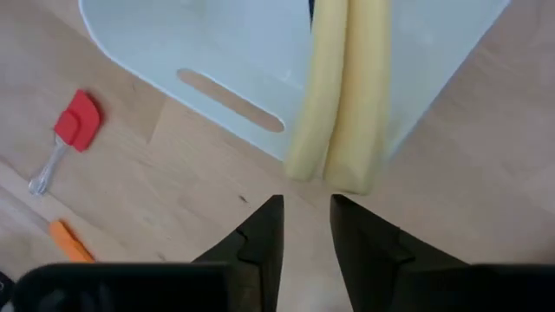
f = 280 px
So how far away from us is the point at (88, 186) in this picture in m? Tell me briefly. Close to 0.292 m.
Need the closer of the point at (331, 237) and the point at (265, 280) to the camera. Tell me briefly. the point at (265, 280)
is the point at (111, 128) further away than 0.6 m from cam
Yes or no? no
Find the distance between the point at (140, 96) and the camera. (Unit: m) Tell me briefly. 0.230 m from the camera.
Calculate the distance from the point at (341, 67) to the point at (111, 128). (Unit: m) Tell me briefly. ~0.229 m
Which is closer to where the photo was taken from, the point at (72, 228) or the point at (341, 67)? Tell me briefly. Should be the point at (341, 67).
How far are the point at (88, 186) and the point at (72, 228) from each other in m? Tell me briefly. Approximately 0.080 m.
